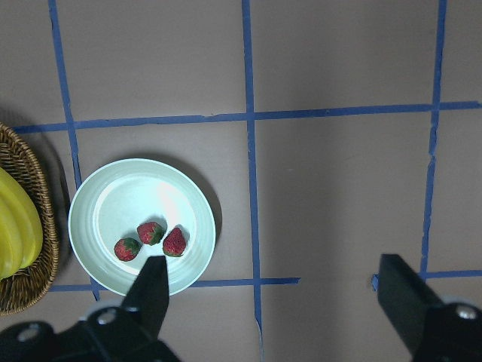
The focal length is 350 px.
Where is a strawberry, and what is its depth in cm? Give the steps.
Position in the image: (175, 241)
Edges: (168, 255), (181, 231)
Size in pixels = √((181 - 168)² + (255 - 231)²) = 27 px
Actual size ≈ 3.6 cm
Depth = focal length × actual size / size in pixels = 350 × 3.6 / 27 = 46.7 cm
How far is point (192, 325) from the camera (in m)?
0.529
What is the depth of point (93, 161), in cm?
47.4
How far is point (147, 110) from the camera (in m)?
0.457
